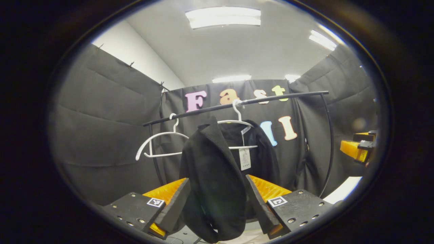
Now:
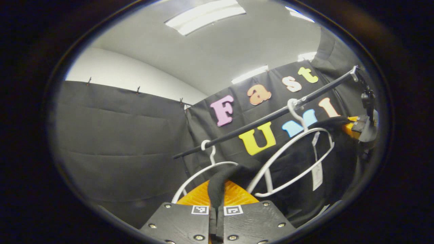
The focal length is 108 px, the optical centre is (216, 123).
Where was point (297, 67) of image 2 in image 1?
[274, 84]
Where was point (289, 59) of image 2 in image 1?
[273, 75]
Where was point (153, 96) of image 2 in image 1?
[141, 73]
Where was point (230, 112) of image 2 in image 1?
[200, 105]
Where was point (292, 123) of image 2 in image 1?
hidden
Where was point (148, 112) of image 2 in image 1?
[132, 86]
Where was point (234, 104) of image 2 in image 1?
[205, 99]
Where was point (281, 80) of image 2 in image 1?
[253, 91]
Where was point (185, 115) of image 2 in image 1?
[161, 97]
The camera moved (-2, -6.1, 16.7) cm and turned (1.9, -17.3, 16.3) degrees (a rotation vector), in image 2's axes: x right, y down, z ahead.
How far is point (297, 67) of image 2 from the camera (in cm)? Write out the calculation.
Match in image 1: (274, 84)
Lens distortion: too large to triangulate
Depth by eye ≈ 80.2 cm
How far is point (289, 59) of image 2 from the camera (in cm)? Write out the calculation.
Match in image 1: (273, 75)
Lens distortion: too large to triangulate
Depth by eye ≈ 186.9 cm
